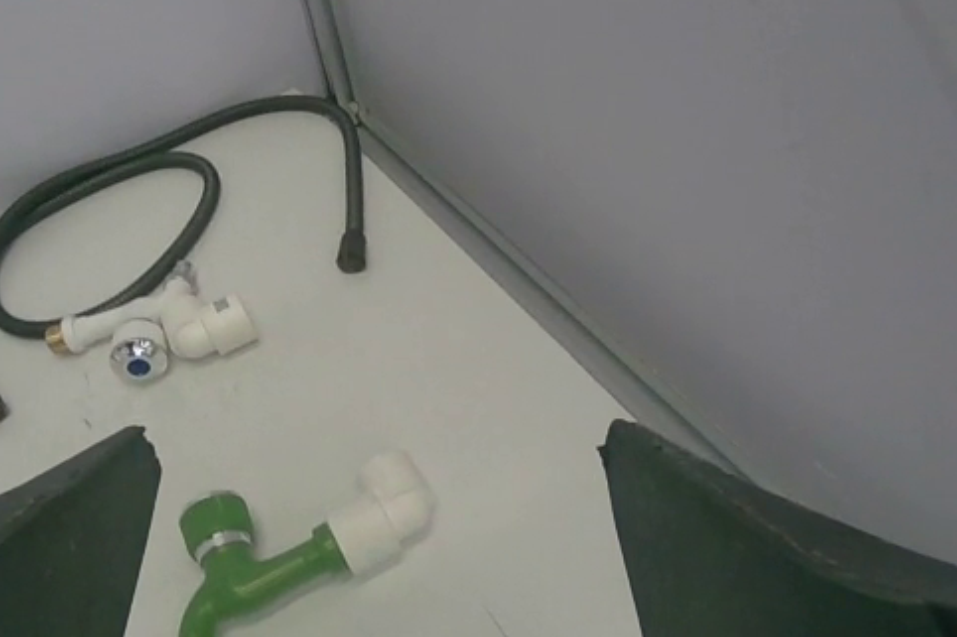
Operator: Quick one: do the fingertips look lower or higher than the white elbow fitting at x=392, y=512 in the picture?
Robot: Higher
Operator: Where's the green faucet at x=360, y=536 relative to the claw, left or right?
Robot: Left
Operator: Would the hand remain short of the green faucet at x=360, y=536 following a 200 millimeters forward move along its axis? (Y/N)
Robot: N
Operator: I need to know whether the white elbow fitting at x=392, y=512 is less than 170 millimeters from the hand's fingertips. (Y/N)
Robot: N
